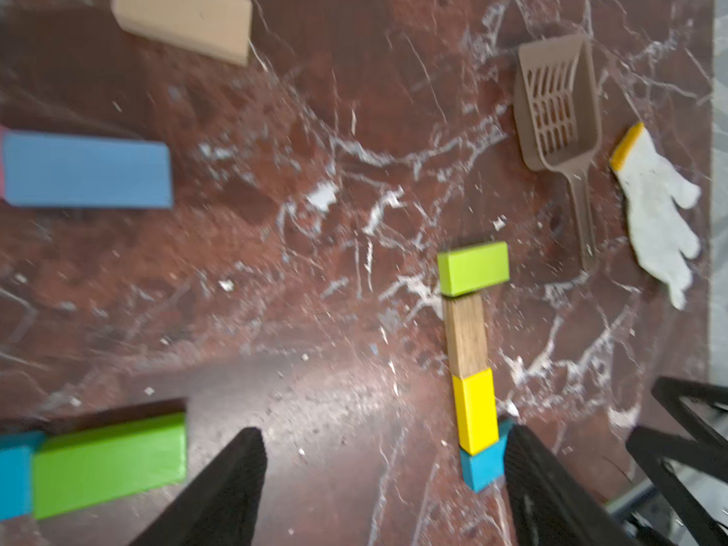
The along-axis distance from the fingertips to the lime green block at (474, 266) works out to 7 inches.
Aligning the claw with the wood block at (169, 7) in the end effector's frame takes 4 inches to the left and 5 inches up.
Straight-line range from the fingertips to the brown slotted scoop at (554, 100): 13 inches.
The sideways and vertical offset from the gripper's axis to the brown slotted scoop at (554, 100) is 6 inches to the right and 3 inches up.
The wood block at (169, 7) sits 8 inches from the gripper's fingertips.
